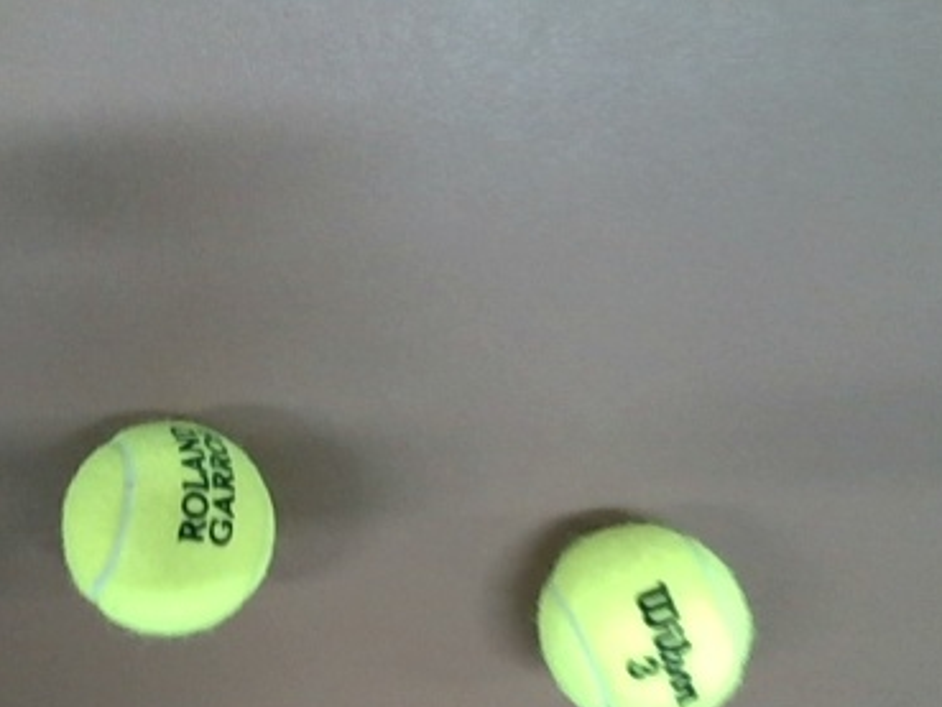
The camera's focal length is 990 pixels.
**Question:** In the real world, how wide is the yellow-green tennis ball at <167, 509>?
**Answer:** 64mm

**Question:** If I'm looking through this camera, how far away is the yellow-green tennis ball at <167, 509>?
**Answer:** 287mm

